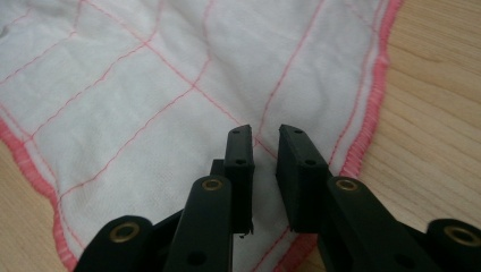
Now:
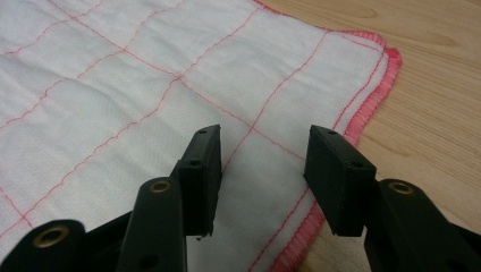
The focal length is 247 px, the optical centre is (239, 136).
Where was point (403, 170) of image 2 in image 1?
[435, 74]
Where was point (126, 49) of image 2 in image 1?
out of view
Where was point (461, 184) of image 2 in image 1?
out of view
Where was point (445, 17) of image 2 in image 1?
out of view
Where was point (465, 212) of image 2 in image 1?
out of view
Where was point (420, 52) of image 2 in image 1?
out of view
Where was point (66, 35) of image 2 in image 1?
out of view
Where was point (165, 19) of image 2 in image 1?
out of view
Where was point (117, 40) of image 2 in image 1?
out of view
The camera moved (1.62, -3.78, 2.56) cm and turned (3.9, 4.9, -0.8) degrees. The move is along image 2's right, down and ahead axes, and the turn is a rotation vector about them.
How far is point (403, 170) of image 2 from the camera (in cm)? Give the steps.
In image 1: (435, 74)
Lens distortion: small
Without the rotation = (435, 74) rotated by (-3.9, -4.9, 0.8) degrees = (401, 97)
Parallax in y = 97 - 170 = -73 px
Pixels from centre = 97 - 136 = -39 px
Depth = (focal length · move down - pixels from centre · move ahead) / parallax = (247 · (-3.78) - (-39) · 2.56) / (-73) = (-933.66 - (-99.84)) / (-73) = -833.82 / (-73) = 11.4 cm
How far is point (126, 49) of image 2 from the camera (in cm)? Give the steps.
In image 1: out of view, so can't triangulate
Depth by eye ≈ 14.8 cm
